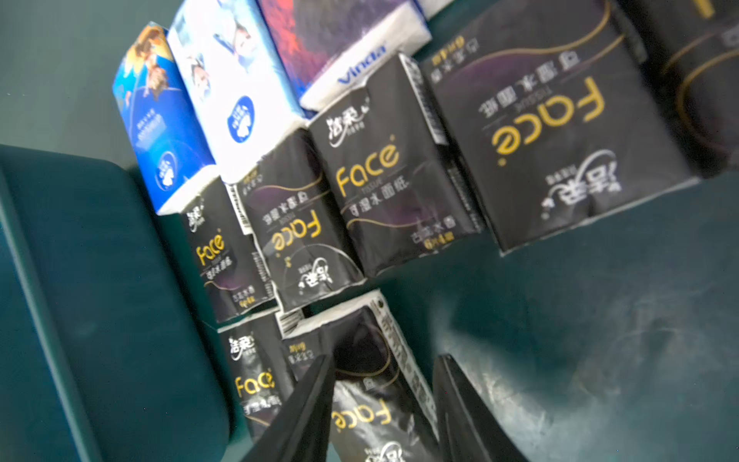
left or right to line up w/ the black pack at x=558, y=127? Reply in plain English. Answer: With the gripper as reference, the black pack at x=558, y=127 sits to the right.
Along the approach direction, how far must the gripper still advance to reach the black pack at x=558, y=127 in cm? Reply in plain English. Answer: Depth-wise, along the approach, the black pack at x=558, y=127 lies in front of the fingers by 1.1 cm.
